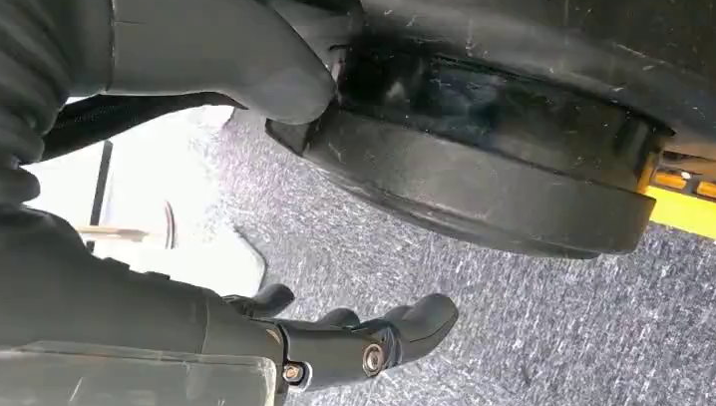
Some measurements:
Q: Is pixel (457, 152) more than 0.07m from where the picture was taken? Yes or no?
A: yes
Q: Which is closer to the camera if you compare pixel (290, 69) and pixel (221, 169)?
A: pixel (290, 69)
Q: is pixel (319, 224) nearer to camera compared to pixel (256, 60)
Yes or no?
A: no
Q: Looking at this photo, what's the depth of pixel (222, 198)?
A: roughly 1.079m
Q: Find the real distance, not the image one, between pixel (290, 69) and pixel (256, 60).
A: roughly 0.008m
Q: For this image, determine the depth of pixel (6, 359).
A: roughly 0.061m
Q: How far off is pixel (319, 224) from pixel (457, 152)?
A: roughly 0.752m
